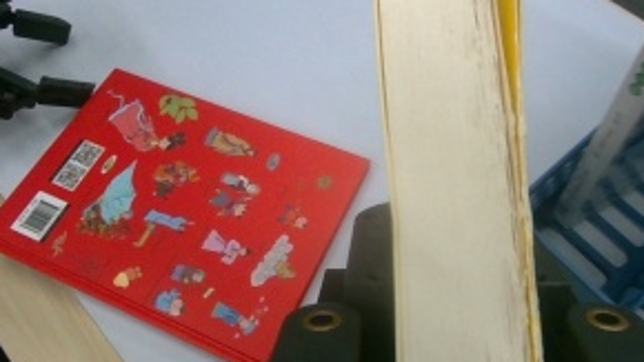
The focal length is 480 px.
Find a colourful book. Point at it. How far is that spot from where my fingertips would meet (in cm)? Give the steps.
Where the fingertips would meet: at (428, 237), depth ≈ 11.2 cm
Colourful book: at (176, 207), depth ≈ 36.1 cm
Ahead = object depth − fingertip depth = 36.1 − 11.2 = 24.9 cm
Right of the fingertips ≈ -16.9 cm
Down from the fingertips ≈ -0.7 cm
Total distance = √(ahead² + right² + down²) = √(24.9² + (-16.9)² + (-0.7)²) = 30.1 cm
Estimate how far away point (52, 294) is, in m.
0.367
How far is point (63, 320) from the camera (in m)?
0.358
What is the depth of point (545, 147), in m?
0.390
